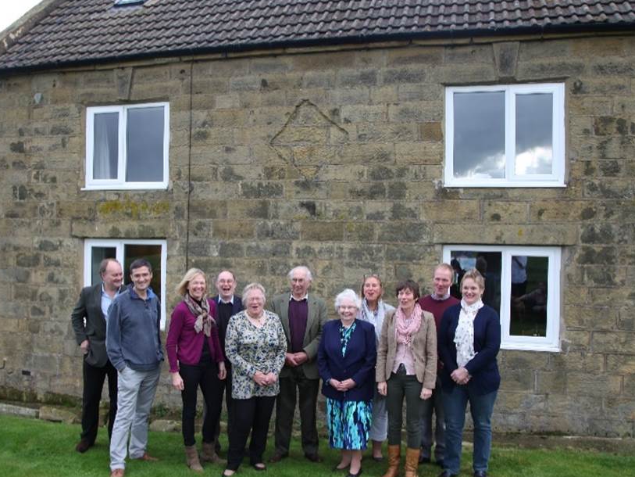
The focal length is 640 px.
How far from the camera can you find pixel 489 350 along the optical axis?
5.91 m

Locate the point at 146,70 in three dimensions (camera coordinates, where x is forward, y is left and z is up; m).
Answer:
(9.29, 2.50, 2.44)

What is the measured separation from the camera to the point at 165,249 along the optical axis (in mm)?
9203

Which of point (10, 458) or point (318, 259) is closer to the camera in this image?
point (10, 458)

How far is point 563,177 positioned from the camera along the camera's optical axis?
794cm

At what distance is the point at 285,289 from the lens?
340 inches

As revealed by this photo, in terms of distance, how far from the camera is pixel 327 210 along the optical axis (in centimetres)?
848

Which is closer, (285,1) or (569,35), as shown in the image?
(569,35)

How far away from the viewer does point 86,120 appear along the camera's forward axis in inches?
378

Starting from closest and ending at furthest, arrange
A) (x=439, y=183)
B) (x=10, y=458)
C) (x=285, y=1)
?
(x=10, y=458) < (x=439, y=183) < (x=285, y=1)

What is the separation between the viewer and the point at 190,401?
6315 millimetres

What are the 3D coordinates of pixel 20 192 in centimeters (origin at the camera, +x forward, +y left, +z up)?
(981, 462, 71)

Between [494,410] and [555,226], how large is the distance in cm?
237

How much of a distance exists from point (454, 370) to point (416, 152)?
3.23 m

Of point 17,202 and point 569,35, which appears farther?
point 17,202

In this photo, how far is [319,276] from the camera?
27.9 ft

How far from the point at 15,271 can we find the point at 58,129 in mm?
2304

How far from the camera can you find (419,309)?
6167mm

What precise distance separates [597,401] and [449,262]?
238 centimetres

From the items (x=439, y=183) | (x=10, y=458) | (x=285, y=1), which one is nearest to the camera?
(x=10, y=458)

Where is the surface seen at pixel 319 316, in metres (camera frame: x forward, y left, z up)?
(6.67, -0.02, -0.81)

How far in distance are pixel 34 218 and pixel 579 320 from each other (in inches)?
309

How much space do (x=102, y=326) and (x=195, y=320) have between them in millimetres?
1223
